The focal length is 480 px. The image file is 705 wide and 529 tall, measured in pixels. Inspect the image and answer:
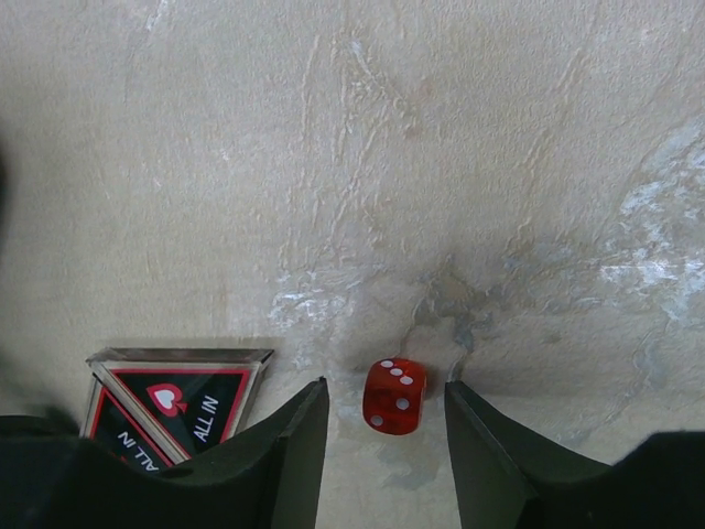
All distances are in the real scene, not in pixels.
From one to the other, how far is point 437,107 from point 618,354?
0.089m

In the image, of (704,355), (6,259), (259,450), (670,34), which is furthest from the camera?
(6,259)

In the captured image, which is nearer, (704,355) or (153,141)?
(704,355)

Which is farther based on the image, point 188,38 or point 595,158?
point 188,38

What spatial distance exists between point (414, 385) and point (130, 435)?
4.72 inches

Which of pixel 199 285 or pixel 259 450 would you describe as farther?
pixel 199 285

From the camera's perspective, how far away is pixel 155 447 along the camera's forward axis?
19.1 cm

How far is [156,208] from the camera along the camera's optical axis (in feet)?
0.535

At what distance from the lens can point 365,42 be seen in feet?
0.421

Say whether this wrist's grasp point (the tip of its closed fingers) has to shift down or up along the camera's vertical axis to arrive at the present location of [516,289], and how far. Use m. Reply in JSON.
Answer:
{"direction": "up", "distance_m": 0.031}

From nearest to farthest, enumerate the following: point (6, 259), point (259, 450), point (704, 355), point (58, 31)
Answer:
point (259, 450), point (704, 355), point (58, 31), point (6, 259)

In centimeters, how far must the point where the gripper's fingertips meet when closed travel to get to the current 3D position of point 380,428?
1.2

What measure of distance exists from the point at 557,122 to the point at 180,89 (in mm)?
109

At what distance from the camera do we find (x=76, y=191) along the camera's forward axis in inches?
6.68

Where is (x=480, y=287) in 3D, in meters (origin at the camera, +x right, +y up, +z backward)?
(0.039, -0.007, -0.141)

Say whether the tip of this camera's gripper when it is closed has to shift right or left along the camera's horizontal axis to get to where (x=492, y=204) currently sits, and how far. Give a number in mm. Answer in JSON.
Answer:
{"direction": "right", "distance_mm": 29}

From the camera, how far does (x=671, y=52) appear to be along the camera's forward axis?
109 millimetres

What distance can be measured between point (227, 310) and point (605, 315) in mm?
122

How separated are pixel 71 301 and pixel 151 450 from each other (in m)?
0.065

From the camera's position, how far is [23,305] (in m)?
0.194

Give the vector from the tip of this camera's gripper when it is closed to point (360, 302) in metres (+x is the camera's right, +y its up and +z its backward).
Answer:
(-0.008, 0.026, -0.008)

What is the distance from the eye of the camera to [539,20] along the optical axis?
115 mm

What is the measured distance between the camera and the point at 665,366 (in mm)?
133

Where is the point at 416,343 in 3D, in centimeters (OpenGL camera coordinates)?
(2.1, -2.5, -15.3)

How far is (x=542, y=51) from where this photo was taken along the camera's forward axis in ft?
0.383

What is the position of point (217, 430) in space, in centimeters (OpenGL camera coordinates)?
(-4.9, -6.1, -17.9)

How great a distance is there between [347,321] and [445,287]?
0.035 m
